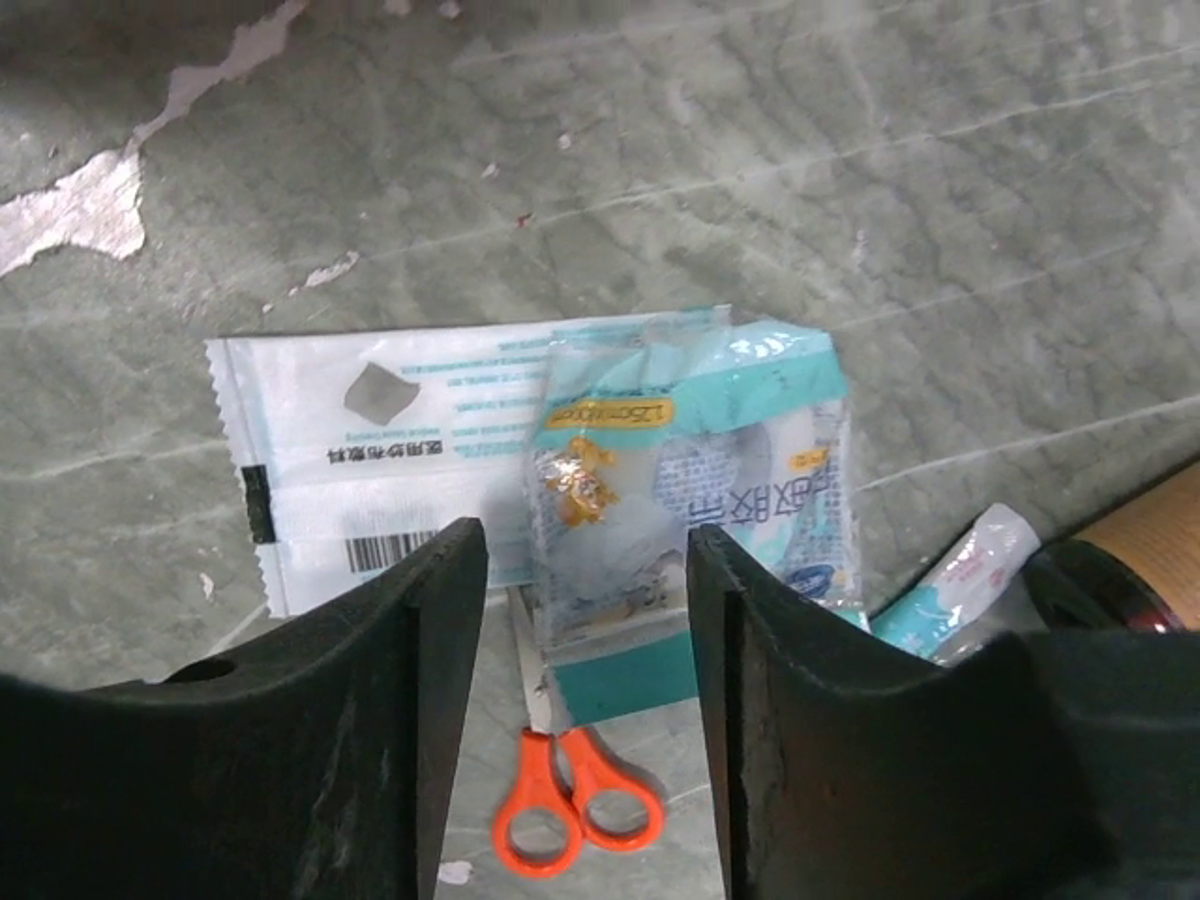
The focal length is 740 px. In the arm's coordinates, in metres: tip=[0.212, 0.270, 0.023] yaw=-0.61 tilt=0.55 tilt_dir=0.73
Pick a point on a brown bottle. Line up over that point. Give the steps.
Brown bottle: pixel (1127, 572)
Spot straight below the gripper: (597, 522)
Gap right in the image ≈ 0.113 m
Gap up in the image ≈ -0.012 m
Image right, in the arm's axes = (cos(yaw), sin(yaw)) = (cos(-0.61), sin(-0.61)) = (0.820, -0.573)
Image up, in the arm's axes = (-sin(yaw), cos(yaw)) = (0.573, 0.820)
Move = gap right × image right + gap up × image up = 0.113 × (0.820, -0.573) + (-0.012) × (0.573, 0.820) = (0.086, -0.075) m
Target = tip + move = (0.212, 0.270) + (0.086, -0.075) = (0.298, 0.195) m
Distance to move = √(0.086² + (-0.075)²) = 0.114 m
Lined up before the move (within 0.02 m)? 0.114 ≥ 0.02, so no
